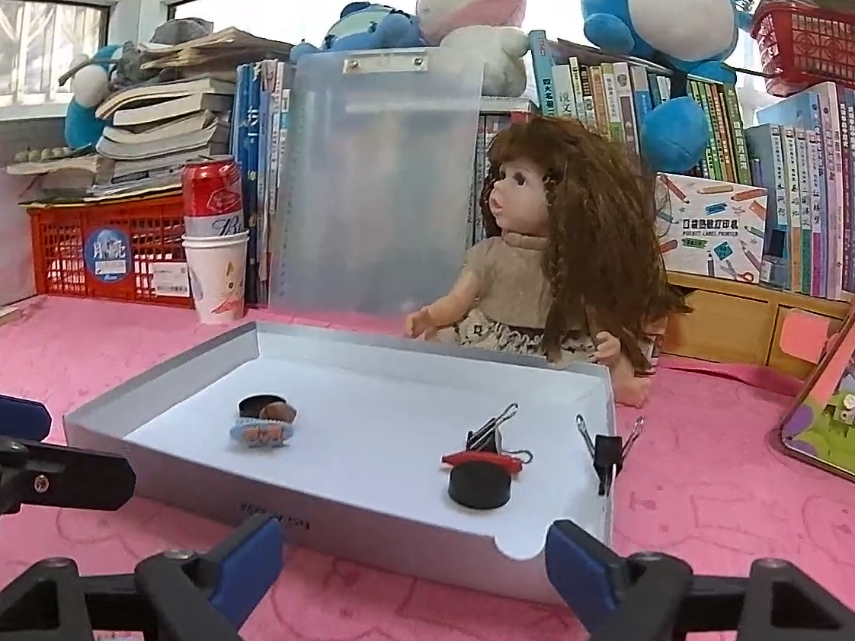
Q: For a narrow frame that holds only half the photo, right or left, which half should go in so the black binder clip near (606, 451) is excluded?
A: left
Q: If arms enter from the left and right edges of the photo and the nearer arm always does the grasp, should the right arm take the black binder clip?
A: yes
